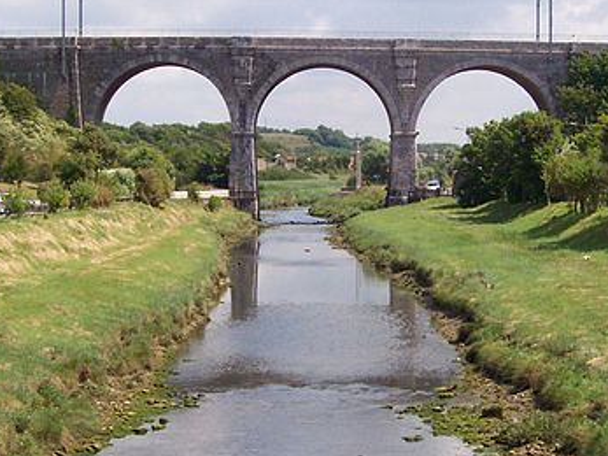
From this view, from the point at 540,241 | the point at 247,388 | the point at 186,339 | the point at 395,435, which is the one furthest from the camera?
the point at 540,241

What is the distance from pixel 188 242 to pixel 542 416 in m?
48.3

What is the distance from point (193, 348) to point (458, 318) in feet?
33.1

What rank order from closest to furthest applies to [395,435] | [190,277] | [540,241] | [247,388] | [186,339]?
1. [395,435]
2. [247,388]
3. [186,339]
4. [190,277]
5. [540,241]

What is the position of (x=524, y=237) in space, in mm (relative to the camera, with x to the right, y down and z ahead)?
(11224, 489, 75394)

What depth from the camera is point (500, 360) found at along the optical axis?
38979 mm

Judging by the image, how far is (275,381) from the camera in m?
38.9

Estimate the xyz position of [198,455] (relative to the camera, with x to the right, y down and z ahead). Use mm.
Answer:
(-2059, 4452, 29252)

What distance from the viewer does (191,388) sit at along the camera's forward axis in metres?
37.8

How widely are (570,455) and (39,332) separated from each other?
1572 centimetres

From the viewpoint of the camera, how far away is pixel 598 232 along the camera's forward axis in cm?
6841

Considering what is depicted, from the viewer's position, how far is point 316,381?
39059 mm

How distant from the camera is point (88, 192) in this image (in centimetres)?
8018

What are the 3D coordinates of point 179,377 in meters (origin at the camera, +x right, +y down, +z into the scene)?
(-3.30, 3.99, 39.76)

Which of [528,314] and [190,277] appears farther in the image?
[190,277]

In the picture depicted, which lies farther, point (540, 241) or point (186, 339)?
point (540, 241)

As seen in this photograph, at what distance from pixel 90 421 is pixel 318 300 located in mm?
29083

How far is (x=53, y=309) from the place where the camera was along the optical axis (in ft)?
140

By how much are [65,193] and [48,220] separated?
9962mm

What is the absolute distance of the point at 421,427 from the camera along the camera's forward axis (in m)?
32.2

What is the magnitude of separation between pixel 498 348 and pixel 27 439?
54.5 ft

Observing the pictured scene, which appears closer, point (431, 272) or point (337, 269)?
point (431, 272)

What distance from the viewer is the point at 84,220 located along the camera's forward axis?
7139 cm
